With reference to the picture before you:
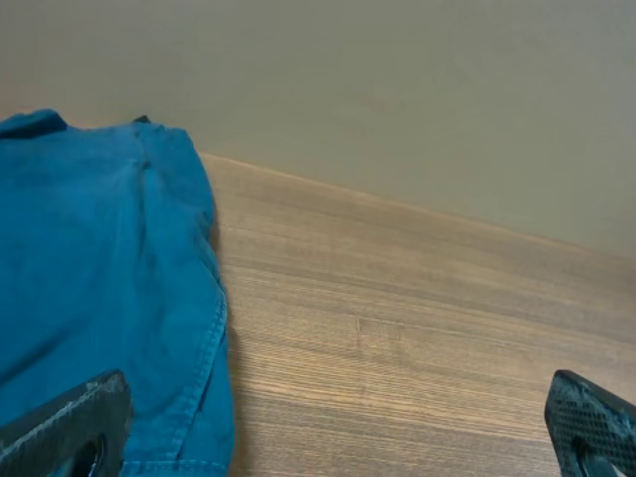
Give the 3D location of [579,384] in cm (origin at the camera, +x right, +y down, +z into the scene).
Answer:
(5.1, 2.9, 8.1)

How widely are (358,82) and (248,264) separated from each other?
0.935 feet

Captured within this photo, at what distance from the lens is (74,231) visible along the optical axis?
0.314 m

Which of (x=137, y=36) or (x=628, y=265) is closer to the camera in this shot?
(x=137, y=36)

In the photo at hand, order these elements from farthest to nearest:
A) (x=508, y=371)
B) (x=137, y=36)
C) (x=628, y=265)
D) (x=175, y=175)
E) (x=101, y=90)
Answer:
(x=628, y=265) > (x=101, y=90) > (x=137, y=36) > (x=175, y=175) > (x=508, y=371)

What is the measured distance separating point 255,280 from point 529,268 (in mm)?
376

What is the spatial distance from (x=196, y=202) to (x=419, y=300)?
9.43 inches

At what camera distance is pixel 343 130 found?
58.0 centimetres

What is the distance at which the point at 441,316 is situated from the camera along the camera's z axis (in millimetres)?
419

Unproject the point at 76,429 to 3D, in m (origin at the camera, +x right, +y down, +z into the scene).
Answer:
(-0.043, 0.034, 0.078)

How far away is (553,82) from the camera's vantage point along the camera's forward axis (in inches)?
20.99

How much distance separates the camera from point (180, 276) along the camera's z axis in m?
0.290

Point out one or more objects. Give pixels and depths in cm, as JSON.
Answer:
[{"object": "shorts", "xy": [51, 265], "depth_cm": 28.2}]

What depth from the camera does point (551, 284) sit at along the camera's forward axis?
1.752ft

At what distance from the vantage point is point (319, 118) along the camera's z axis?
1.879ft

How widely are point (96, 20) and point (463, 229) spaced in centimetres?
53.7

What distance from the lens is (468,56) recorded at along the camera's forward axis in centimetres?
52.1

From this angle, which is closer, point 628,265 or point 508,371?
point 508,371
